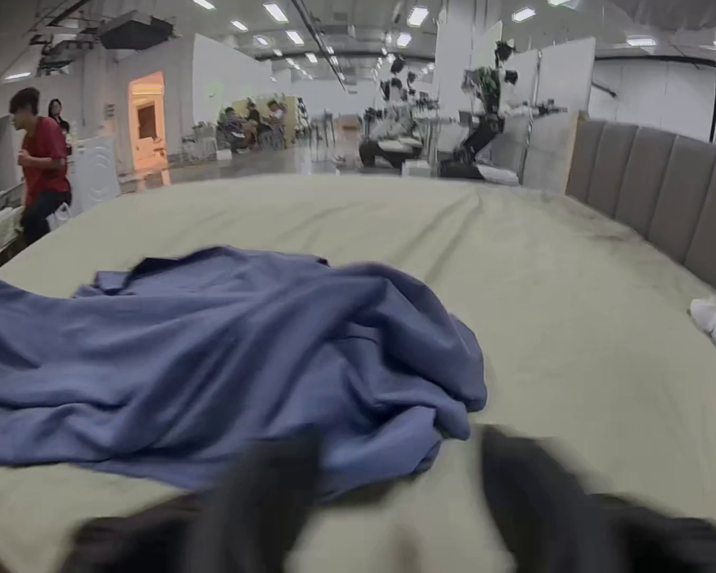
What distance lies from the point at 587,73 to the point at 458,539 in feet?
10.164

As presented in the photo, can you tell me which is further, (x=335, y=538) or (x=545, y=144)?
(x=545, y=144)

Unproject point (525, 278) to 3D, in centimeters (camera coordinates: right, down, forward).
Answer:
(23.0, -1.3, 37.2)

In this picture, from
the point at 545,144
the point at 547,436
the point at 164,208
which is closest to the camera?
the point at 547,436

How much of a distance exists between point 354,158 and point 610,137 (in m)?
3.884

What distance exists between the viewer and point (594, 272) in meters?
0.396

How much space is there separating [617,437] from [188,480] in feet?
1.008

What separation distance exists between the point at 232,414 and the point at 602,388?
297 millimetres

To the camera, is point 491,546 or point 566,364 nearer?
point 491,546

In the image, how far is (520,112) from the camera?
6.382ft

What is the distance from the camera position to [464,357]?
198 mm

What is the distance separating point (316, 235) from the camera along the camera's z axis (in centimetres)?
48.0

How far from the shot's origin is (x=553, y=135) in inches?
91.58

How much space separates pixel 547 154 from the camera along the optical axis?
247.1 centimetres

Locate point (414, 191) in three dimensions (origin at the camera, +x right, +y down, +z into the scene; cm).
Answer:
(14.8, -26.0, 78.9)

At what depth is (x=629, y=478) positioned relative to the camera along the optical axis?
0.397 ft

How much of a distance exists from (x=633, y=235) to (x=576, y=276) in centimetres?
49.6

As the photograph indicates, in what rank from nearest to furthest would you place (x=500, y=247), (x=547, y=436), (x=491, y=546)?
(x=491, y=546) < (x=547, y=436) < (x=500, y=247)

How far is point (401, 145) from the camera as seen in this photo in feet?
12.330

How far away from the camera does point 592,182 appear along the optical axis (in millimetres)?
814

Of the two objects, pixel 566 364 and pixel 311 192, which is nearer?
pixel 566 364

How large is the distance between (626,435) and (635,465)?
29mm

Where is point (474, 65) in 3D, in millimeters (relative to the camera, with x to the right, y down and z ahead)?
(2106, -4406, 4599)
